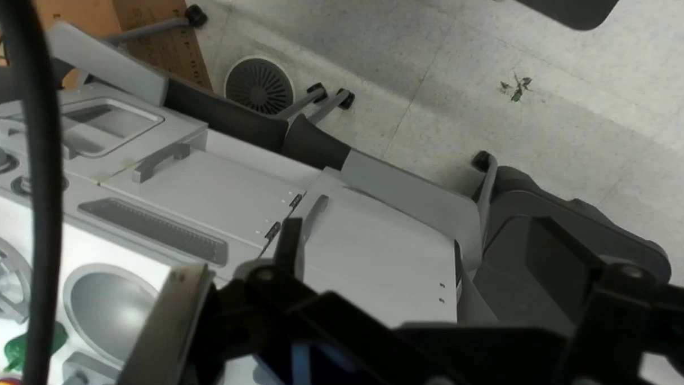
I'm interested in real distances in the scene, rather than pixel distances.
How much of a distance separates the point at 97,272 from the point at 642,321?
1.746 ft

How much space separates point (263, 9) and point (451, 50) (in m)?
0.555

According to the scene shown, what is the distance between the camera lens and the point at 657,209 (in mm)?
1194

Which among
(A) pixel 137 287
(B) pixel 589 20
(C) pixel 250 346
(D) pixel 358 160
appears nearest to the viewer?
(C) pixel 250 346

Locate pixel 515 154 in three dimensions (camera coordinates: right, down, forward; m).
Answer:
(0.512, -0.113, 1.214)

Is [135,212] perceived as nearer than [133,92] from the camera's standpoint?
Yes

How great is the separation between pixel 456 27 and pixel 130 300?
3.297 feet

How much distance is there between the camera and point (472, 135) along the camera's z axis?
1.219m

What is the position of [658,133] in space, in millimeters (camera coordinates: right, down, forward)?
(856, -160, 1115)

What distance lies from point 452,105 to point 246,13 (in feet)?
2.180

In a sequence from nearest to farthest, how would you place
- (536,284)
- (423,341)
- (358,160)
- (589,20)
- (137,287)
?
1. (423,341)
2. (589,20)
3. (137,287)
4. (358,160)
5. (536,284)

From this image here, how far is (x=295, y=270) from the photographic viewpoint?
127 millimetres

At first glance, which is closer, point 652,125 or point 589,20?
point 589,20

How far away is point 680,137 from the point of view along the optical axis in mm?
1110

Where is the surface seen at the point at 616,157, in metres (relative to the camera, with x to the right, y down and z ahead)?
(0.772, -0.099, 1.162)

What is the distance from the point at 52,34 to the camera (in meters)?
0.631

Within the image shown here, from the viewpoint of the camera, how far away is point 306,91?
126.5 centimetres

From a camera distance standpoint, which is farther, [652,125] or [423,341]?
[652,125]

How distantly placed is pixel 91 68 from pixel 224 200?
307 mm

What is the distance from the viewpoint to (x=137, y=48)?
3.280ft

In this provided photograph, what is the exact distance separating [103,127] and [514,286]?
3.149 ft

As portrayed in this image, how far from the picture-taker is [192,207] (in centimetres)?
54.4

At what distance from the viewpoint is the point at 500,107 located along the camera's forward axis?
116.8cm
